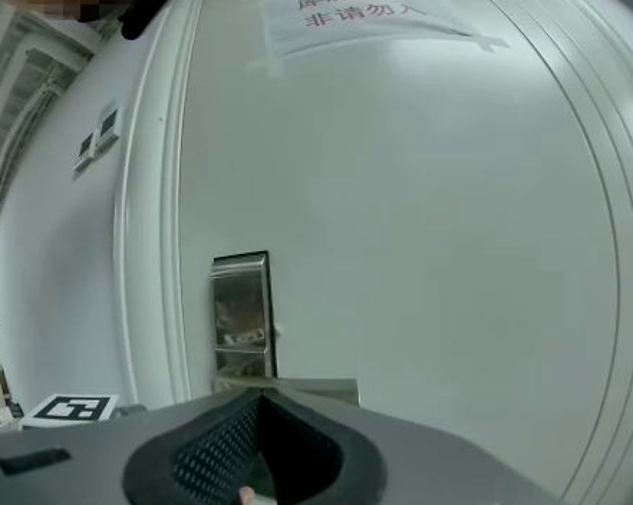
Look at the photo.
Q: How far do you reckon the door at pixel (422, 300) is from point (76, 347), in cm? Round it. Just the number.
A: 65
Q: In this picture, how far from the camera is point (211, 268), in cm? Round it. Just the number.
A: 23
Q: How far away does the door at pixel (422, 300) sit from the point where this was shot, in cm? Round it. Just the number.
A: 20
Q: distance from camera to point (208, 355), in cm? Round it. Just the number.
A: 22
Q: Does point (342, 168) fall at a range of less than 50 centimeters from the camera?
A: Yes.
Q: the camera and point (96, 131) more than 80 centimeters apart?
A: No.
